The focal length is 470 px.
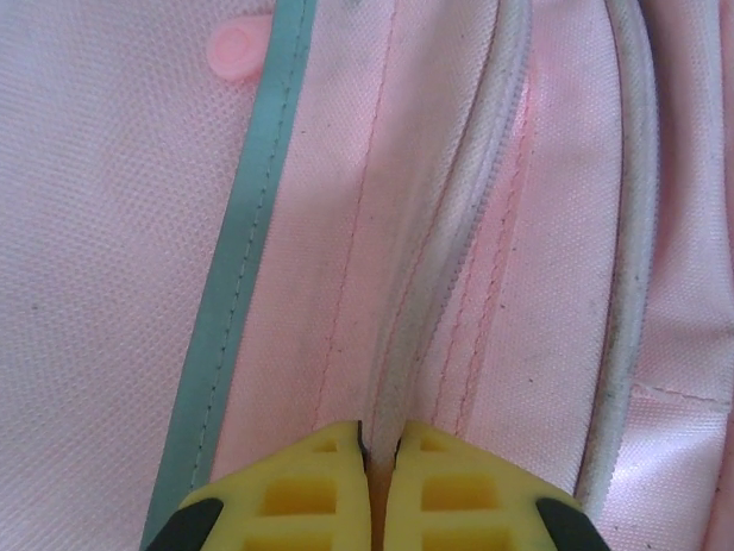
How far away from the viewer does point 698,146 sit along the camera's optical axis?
0.103 meters

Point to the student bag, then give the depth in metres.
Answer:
[106, 250], 0.109 metres

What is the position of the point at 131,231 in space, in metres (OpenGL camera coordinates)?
(-0.055, 0.010, -0.109)

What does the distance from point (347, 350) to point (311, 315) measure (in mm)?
11

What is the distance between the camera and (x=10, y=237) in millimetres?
110

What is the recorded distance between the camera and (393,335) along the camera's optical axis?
86 millimetres

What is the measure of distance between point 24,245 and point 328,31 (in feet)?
0.285

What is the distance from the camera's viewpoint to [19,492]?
105mm

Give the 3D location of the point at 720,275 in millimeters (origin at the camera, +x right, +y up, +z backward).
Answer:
(78, 0, -103)

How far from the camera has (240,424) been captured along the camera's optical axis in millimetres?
101

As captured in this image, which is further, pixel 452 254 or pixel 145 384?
pixel 145 384

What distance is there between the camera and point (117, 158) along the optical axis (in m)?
0.110

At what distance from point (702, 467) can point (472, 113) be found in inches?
3.62

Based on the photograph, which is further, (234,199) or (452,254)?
(234,199)

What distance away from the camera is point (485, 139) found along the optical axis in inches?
3.34

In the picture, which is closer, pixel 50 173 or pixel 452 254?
pixel 452 254

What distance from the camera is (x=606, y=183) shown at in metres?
0.100

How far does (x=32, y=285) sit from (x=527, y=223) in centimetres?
11.4
